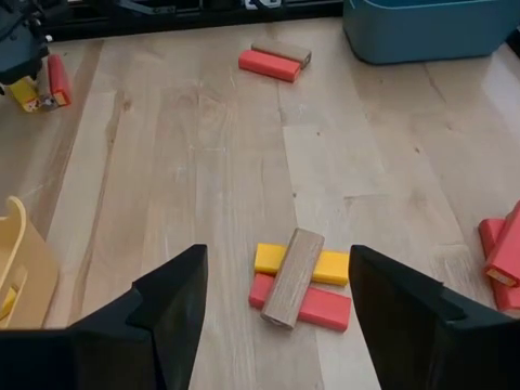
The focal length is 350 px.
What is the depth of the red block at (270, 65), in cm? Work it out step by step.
Real size ≈ 7.8 cm
Edges: (239, 57), (298, 73)
Size in pixels = √((298 − 239)² + (73 − 57)²) = 61 px
Depth = focal length × real size / size in pixels = 350 × 7.8 / 61 = 44.8 cm
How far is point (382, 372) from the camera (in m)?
0.083
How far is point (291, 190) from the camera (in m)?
0.340
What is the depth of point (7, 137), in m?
0.407
